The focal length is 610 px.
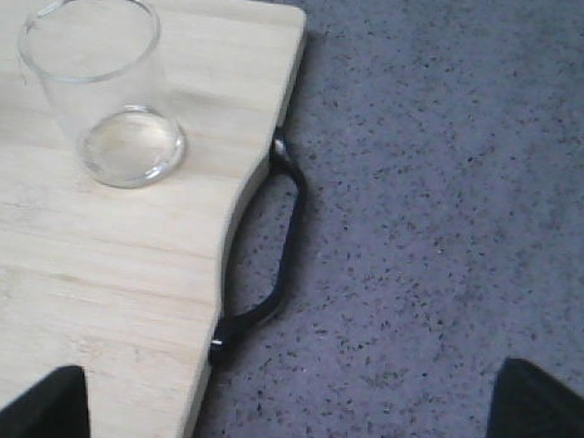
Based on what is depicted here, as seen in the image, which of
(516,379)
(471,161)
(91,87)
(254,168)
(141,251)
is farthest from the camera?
(471,161)

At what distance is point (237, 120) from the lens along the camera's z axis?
0.279 meters

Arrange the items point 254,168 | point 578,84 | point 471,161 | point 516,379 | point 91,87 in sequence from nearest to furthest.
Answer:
point 516,379
point 91,87
point 254,168
point 471,161
point 578,84

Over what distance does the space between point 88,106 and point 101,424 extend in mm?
110

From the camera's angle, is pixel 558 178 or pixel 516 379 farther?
pixel 558 178

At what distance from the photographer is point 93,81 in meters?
0.211

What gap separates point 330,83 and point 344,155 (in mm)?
49

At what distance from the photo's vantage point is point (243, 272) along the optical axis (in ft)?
0.826

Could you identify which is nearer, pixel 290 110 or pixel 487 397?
pixel 487 397

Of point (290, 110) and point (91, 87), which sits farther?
point (290, 110)

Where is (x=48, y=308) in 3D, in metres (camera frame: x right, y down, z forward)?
(-0.087, 0.032, 0.222)

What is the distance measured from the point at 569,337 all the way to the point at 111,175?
0.633 ft

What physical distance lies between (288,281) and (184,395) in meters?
0.067

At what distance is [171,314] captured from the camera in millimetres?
222

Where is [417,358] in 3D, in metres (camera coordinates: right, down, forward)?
(0.047, 0.052, 0.230)

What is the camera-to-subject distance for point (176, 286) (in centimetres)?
22.9

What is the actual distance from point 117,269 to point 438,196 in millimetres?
141

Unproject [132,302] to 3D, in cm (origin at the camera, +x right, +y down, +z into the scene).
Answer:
(-5.8, 3.0, 22.4)

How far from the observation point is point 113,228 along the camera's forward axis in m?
0.244

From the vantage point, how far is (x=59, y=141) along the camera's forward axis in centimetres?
27.2

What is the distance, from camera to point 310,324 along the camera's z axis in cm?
23.8

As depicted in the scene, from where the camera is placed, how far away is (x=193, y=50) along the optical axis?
30.6 centimetres

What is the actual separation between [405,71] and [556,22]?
9.7cm
